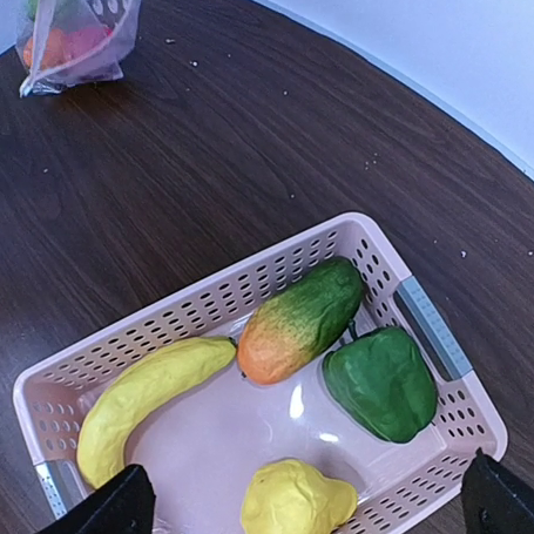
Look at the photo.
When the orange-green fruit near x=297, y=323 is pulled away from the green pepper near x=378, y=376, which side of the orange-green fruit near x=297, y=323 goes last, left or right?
right
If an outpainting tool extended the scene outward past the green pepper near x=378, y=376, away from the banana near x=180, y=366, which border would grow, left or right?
right
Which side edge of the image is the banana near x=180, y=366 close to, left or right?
left
